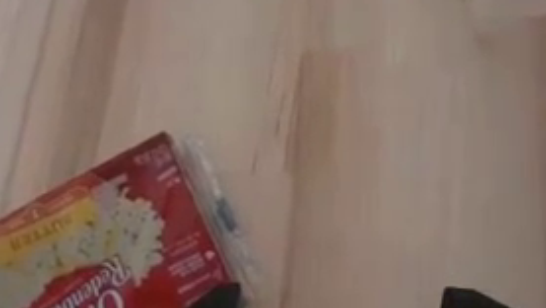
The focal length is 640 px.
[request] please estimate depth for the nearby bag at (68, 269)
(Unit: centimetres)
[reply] That's 31.6 cm.
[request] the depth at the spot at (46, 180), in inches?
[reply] The spot at (46, 180) sits about 14.0 in away.
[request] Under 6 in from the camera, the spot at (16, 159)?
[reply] no
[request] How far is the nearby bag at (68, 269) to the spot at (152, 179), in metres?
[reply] The distance is about 0.061 m.
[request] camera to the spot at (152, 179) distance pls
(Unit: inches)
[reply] Roughly 13.0 in.
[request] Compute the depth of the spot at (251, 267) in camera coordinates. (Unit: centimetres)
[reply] It's roughly 31.6 cm from the lens.
